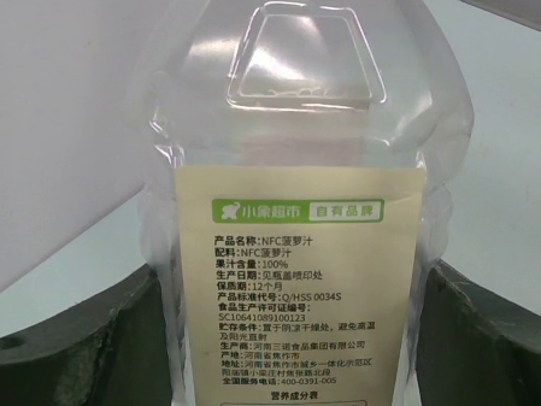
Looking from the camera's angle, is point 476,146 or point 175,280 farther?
point 476,146

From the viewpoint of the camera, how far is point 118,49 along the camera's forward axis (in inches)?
23.24

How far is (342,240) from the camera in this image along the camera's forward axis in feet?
0.350

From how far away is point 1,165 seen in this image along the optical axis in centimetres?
59.6

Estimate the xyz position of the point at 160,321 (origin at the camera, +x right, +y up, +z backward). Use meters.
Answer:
(-0.026, -0.028, -0.113)

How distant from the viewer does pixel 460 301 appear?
9.5cm

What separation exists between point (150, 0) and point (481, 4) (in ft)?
1.805

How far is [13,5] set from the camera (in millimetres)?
507

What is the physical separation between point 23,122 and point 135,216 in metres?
0.191

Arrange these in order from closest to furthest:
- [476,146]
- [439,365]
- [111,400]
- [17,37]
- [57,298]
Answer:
[111,400]
[439,365]
[17,37]
[476,146]
[57,298]

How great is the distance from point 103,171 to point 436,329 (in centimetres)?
63.4

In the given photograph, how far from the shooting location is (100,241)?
68.7 cm

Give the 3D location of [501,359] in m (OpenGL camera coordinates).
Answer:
(0.037, -0.025, -0.073)

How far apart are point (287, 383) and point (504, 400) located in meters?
0.062

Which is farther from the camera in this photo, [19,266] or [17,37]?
[19,266]

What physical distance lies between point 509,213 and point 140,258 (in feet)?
1.534

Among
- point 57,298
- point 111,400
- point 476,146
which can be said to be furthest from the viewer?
point 57,298

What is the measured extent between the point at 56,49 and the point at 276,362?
1.782 feet

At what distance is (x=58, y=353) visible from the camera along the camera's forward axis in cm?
7.0

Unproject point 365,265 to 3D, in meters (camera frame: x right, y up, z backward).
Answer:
(0.022, -0.015, -0.109)

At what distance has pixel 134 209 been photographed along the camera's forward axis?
2.309ft

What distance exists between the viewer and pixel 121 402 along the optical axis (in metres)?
0.090

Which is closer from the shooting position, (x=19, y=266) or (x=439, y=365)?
(x=439, y=365)
